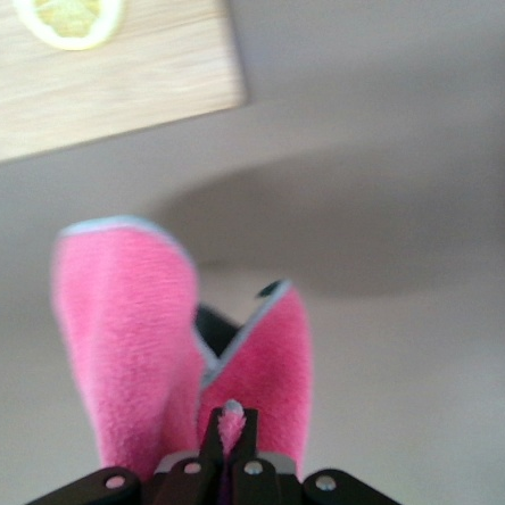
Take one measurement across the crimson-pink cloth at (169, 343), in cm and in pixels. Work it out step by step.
Real span ~ 10.1 cm
Edges: (68, 354), (308, 330)
Span in the image = sqrt((308 - 68)**2 + (354 - 330)**2) = 241 px
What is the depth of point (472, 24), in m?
0.286
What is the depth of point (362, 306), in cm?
38.2
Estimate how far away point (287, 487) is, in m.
0.116
